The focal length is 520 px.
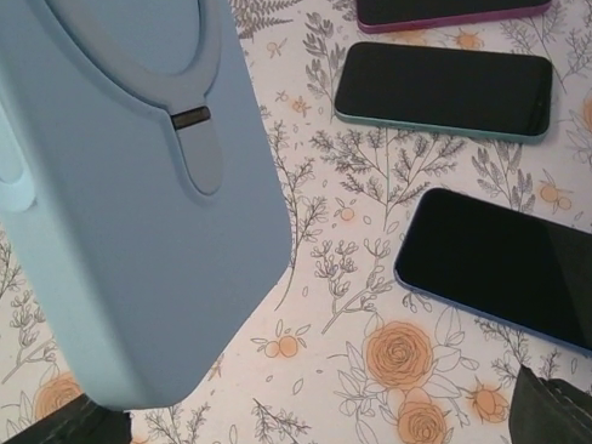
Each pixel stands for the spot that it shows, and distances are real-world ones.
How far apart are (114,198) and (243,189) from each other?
47 mm

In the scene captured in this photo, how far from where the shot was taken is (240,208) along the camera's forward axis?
12.3 cm

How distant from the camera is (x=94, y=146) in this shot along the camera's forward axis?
7.9cm

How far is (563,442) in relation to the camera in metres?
0.080

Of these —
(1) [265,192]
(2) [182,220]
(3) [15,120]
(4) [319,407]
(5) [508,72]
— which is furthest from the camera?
(5) [508,72]

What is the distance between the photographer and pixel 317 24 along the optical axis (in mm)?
416

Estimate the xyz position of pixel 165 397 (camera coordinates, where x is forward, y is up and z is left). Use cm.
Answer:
(8.5, -2.9, 2.1)

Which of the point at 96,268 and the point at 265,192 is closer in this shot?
the point at 96,268

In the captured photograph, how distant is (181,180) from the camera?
0.101 meters

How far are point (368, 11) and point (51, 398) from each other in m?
0.351

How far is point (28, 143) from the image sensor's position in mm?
69

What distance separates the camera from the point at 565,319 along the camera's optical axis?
11.21 inches

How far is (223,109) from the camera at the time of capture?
4.86 inches

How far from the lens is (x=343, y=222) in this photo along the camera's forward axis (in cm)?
34.1

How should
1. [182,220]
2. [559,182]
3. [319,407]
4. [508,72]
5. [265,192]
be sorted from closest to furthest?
[182,220], [265,192], [319,407], [559,182], [508,72]

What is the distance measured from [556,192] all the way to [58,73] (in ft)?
1.054

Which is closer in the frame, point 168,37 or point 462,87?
point 168,37

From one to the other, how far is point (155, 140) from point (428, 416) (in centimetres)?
24.6

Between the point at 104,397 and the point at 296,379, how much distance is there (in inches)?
9.23

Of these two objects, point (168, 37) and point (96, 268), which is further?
point (168, 37)

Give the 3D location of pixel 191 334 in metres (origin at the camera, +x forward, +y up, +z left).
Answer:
(0.095, -0.020, 0.019)

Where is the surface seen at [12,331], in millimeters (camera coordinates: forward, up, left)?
(346, -72, 185)

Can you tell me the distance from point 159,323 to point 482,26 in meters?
0.384
